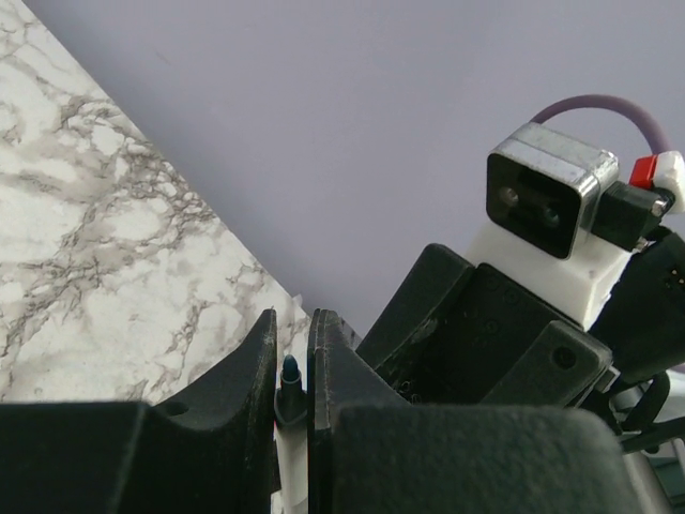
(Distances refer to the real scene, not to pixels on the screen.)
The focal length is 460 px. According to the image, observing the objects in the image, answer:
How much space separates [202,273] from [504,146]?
0.477 meters

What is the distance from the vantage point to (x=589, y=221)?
0.177 metres

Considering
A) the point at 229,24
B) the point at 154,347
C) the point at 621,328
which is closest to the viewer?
the point at 621,328

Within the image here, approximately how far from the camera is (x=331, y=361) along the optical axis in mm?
98

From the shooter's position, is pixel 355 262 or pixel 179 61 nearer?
pixel 179 61

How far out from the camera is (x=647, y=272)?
227 millimetres

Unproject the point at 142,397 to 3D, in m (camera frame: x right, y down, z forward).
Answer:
(-0.189, 0.133, 0.428)

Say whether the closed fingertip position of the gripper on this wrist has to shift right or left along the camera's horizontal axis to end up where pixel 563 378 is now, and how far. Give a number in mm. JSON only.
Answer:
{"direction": "right", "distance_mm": 91}

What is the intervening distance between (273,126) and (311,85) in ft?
0.265

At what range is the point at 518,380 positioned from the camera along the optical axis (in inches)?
6.71

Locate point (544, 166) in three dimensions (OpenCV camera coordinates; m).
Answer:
(0.074, -0.033, 0.173)

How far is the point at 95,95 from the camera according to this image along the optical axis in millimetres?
595

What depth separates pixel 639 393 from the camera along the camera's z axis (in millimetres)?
302

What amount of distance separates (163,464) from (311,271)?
2.411 ft

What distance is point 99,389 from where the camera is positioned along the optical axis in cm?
39.7

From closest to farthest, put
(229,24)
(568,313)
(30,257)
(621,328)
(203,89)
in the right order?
(568,313) < (621,328) < (30,257) < (229,24) < (203,89)

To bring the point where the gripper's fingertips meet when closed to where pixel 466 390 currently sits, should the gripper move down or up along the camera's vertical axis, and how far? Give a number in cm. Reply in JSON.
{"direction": "down", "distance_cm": 3.5}

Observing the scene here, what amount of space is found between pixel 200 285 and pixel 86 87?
301mm

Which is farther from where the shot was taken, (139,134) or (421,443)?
(139,134)

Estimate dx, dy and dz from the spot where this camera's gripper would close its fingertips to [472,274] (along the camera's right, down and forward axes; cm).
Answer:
(6.9, -1.3, 5.1)

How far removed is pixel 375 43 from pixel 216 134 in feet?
0.846

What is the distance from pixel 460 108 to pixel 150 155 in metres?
0.420

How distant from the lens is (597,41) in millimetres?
547

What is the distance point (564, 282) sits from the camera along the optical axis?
18.6 centimetres

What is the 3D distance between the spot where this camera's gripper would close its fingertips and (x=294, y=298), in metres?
0.606

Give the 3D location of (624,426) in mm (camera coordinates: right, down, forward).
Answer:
(172, 104, 287)

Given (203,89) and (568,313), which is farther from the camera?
(203,89)
